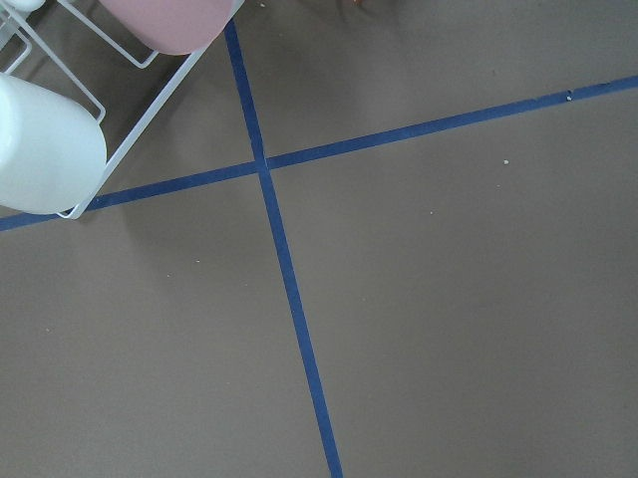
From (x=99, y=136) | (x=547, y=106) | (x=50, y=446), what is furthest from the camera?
(x=547, y=106)

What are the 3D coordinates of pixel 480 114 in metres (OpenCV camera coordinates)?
(0.134, -0.106, 0.383)

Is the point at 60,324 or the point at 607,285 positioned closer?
the point at 60,324

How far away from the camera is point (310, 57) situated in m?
0.376

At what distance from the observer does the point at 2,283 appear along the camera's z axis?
0.358 meters

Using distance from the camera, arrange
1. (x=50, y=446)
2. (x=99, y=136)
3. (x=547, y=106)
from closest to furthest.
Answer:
(x=99, y=136) → (x=50, y=446) → (x=547, y=106)

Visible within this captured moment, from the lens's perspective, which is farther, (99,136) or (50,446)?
(50,446)

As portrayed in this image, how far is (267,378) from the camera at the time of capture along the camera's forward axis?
1.212 ft

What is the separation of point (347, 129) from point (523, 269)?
0.608 feet

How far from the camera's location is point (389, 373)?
37.5 centimetres

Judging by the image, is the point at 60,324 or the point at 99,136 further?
the point at 60,324

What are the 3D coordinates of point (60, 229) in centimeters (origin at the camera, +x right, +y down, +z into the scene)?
(-20.2, -1.0, 36.2)

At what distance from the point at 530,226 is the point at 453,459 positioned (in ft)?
0.662

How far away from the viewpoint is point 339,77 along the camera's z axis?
0.377 m

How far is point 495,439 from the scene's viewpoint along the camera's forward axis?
14.94 inches

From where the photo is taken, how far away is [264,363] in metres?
0.370

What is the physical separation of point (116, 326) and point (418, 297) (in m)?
0.241

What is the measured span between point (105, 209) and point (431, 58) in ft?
0.950

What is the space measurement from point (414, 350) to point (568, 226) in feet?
0.543

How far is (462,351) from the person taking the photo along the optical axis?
37.9cm

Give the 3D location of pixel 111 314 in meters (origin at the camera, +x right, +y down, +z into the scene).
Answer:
(-0.163, 0.057, 0.363)

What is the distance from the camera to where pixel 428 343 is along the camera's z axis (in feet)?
1.239

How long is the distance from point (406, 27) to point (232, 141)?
0.171 m
